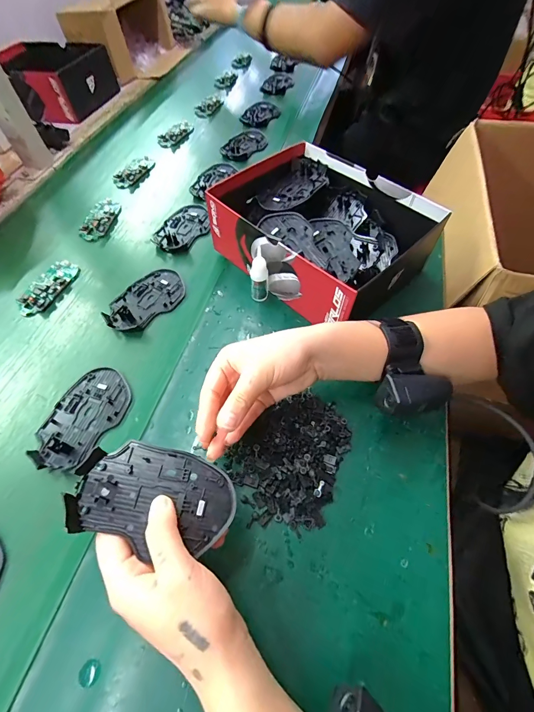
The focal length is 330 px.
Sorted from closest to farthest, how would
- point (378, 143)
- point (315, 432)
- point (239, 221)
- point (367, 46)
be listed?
point (315, 432) → point (239, 221) → point (367, 46) → point (378, 143)

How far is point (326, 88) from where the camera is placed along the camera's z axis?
0.786 m

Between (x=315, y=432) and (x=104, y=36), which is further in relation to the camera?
(x=104, y=36)

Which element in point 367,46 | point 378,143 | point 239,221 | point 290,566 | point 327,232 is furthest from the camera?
point 378,143

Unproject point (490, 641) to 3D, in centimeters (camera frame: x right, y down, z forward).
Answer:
(22.1, 28.2, 32.3)

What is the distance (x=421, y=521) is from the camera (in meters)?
0.293

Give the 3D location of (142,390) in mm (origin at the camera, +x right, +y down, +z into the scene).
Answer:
(-140, 39, 366)

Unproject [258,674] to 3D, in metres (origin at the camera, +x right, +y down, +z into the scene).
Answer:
(-0.006, 0.199, 0.204)

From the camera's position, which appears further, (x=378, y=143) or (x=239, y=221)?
(x=378, y=143)

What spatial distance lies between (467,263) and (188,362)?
365 mm

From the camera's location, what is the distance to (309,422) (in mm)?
326

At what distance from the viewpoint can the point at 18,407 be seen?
1.178ft

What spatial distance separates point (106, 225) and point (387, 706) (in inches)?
25.11

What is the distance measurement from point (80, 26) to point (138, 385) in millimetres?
937

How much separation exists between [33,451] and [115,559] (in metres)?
0.170

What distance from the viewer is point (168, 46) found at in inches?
38.25

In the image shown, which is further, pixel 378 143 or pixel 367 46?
pixel 378 143

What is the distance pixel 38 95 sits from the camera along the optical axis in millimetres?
711

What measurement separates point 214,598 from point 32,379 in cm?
32.2

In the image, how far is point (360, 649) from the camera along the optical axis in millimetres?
246

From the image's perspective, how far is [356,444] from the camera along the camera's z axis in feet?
1.070

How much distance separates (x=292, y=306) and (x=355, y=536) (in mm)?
261

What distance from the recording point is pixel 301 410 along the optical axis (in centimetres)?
33.8
